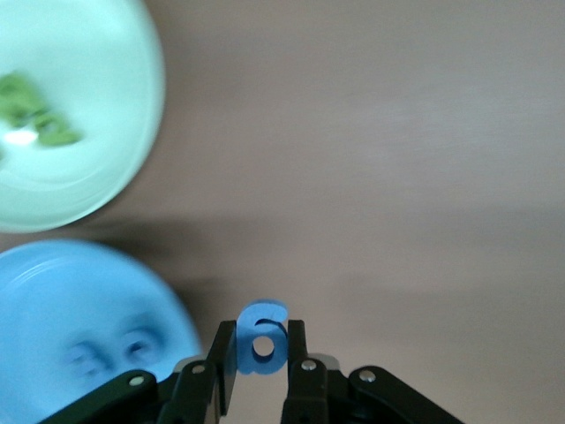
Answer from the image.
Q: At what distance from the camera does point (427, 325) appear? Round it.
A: 0.27 m
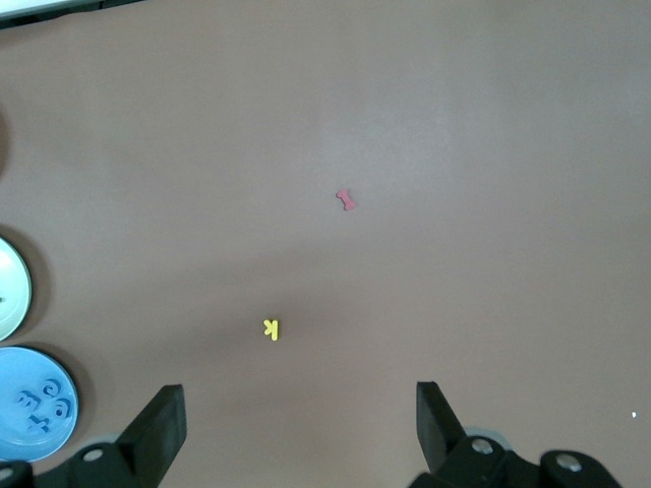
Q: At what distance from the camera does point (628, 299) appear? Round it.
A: 0.64 m
